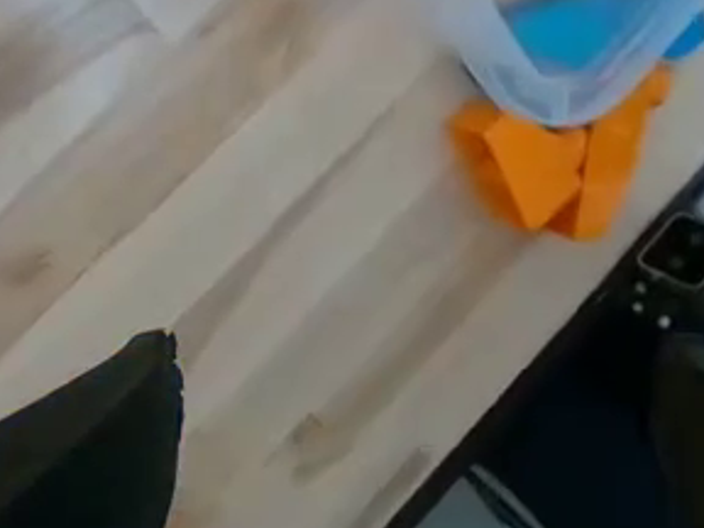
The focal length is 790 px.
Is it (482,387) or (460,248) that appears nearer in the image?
(460,248)

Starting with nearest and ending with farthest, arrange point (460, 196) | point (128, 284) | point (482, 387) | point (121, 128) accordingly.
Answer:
point (121, 128) → point (128, 284) → point (460, 196) → point (482, 387)

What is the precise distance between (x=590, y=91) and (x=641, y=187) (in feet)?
0.89

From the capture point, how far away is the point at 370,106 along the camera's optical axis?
1.155ft

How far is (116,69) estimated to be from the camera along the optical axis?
0.29 m

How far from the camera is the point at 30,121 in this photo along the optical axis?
282mm

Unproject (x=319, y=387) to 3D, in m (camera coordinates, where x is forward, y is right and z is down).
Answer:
(0.392, -0.016, 0.060)

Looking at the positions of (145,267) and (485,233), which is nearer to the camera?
(145,267)

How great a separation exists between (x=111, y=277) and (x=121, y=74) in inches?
3.19

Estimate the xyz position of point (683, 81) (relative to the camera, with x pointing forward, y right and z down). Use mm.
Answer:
(451, 190, -105)

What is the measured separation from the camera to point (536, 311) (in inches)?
17.79

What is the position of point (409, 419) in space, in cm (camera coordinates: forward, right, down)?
(43.1, 3.1, 8.3)

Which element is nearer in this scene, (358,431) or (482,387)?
(358,431)

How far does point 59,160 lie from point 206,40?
0.07m

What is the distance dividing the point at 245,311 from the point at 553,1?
197 millimetres

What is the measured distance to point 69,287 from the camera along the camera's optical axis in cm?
31.1

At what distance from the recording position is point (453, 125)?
37.2 cm

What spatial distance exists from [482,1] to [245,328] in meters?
0.21

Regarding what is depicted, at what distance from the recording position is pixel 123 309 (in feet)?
1.07

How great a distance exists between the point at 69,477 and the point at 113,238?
0.832 ft

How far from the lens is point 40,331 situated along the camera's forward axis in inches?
12.26

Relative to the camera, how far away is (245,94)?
32.0 centimetres

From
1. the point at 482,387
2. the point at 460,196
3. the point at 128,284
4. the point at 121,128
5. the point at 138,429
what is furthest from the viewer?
the point at 482,387
